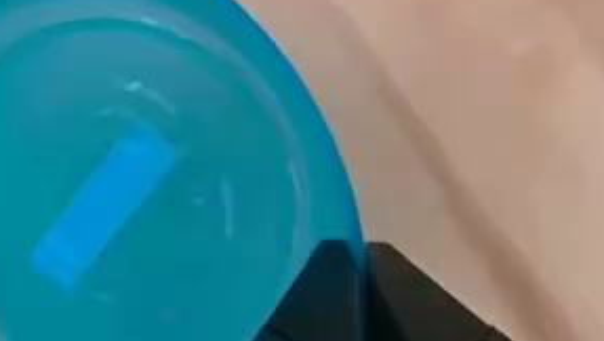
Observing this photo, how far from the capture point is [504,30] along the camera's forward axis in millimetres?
175

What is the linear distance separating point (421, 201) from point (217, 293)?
0.063 m

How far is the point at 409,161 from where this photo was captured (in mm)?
178

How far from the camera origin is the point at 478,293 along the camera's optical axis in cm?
17.9

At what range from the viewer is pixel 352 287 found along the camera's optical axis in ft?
0.290

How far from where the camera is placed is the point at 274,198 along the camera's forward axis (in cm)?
14.3

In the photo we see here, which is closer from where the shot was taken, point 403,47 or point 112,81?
point 112,81

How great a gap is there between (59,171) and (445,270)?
0.099 metres

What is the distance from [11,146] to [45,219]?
0.017m

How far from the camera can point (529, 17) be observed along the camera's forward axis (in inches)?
6.86

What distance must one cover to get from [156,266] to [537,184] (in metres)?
0.099

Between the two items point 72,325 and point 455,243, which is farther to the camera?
point 455,243

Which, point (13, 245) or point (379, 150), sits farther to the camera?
point (379, 150)

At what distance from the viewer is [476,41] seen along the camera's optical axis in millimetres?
175

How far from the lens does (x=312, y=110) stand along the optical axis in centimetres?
17.6

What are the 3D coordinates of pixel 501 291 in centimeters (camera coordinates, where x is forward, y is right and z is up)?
(18.0, 5.2, -3.2)

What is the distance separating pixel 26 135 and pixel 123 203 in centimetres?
2.4

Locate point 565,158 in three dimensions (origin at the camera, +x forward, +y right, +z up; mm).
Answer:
(176, 68, 3)

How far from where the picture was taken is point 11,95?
14.0 cm

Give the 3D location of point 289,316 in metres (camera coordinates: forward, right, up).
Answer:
(0.080, -0.001, -0.017)
